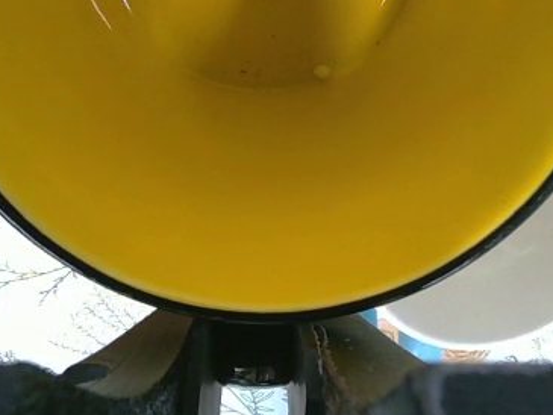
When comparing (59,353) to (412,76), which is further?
(59,353)

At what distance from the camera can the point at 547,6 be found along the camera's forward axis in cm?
8.5

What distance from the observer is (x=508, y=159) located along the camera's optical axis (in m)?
0.086

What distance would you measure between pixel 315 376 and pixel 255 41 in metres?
0.088

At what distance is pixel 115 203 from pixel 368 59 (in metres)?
0.068

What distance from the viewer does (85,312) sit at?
0.264 metres

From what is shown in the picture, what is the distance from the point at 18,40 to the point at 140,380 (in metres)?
0.058

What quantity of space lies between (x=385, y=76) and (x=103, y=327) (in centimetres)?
19.4

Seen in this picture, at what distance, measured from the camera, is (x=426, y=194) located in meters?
0.094

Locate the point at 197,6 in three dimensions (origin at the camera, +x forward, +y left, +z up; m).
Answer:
(0.136, 0.018, 0.047)

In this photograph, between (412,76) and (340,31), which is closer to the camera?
(412,76)

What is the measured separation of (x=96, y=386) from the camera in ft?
0.133

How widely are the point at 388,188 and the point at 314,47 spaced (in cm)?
5.4

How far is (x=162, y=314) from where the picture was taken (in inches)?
3.88

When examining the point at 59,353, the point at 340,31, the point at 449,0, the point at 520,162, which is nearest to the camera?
the point at 520,162

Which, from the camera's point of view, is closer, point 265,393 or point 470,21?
point 470,21

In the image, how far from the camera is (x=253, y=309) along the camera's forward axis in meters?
0.088

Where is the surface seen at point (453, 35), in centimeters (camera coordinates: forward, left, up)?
(10.8, -3.2, 3.1)

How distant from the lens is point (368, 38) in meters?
0.134

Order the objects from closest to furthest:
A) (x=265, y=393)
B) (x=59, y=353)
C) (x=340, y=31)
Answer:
(x=340, y=31)
(x=59, y=353)
(x=265, y=393)

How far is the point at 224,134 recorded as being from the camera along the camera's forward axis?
12.3cm

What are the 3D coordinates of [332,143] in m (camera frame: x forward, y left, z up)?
(0.115, -0.011, 0.013)

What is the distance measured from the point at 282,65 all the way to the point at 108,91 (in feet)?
0.152
